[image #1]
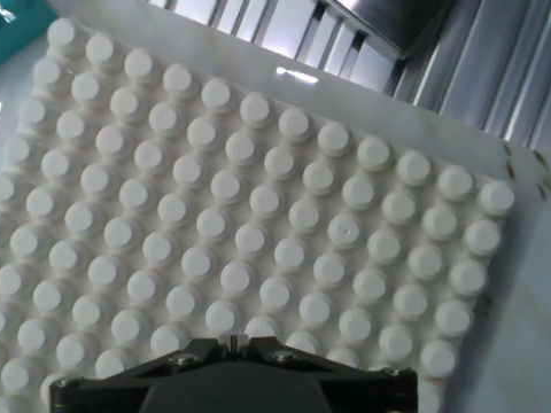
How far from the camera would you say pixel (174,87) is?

About 39.2 cm.

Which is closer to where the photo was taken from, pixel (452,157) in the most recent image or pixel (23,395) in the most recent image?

Pixel (23,395) in the most recent image.

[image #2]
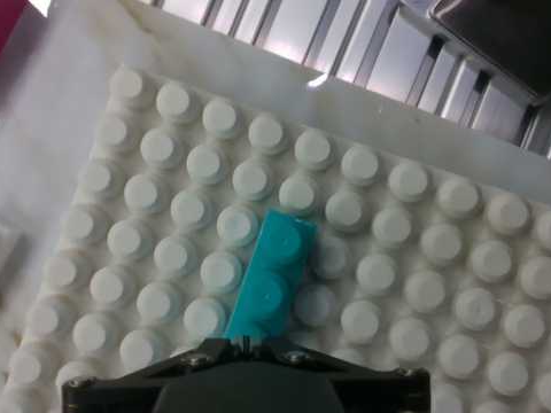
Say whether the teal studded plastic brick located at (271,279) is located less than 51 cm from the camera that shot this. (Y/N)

Y.

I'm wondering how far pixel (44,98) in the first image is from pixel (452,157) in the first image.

About 33.2 cm.

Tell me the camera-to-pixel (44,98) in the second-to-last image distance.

About 39.2 cm.

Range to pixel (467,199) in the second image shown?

About 33.0 cm.

